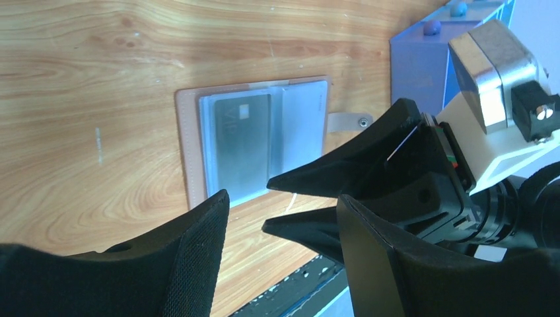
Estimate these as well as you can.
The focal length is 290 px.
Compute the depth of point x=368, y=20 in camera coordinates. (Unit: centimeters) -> 30.7 cm.
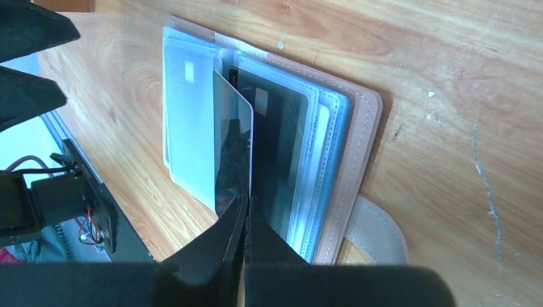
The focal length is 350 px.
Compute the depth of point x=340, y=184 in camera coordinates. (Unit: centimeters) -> 14.3 cm.
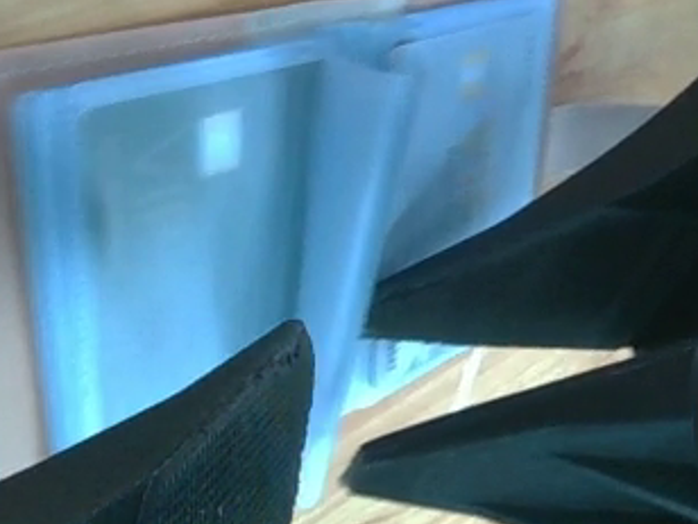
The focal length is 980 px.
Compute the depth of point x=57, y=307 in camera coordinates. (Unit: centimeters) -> 16.8 cm.
